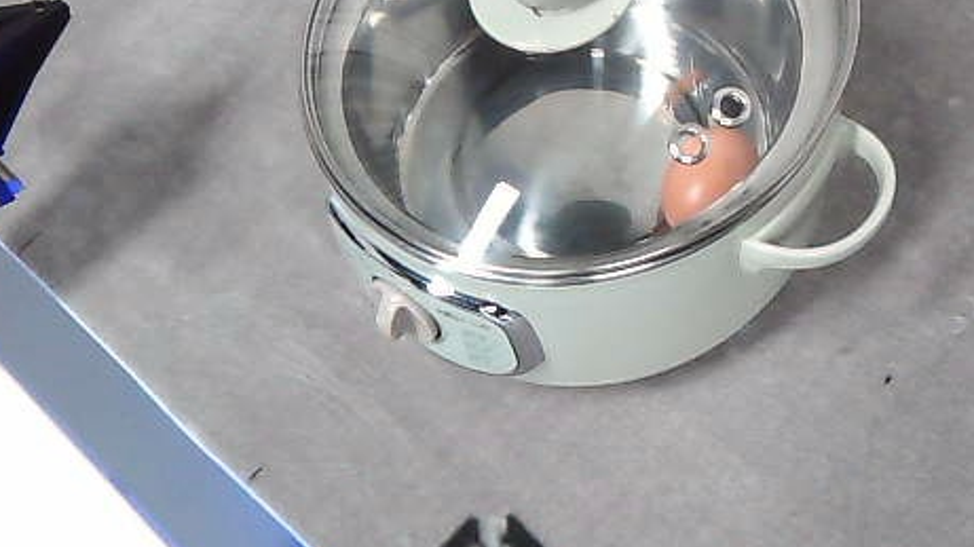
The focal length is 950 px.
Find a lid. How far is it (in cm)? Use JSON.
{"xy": [529, 77], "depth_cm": 53.5}
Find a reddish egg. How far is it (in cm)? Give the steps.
Pixel: (694, 186)
Edges: (662, 199), (742, 131)
Apparent size = √((742 - 662)² + (199 - 131)²) = 105 px
Actual size ≈ 5.1 cm
Distance = focal length × actual size / apparent size = 950 × 5.1 / 105 = 46.1 cm
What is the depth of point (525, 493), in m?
0.485
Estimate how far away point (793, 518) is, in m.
0.459
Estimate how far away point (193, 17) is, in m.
0.641
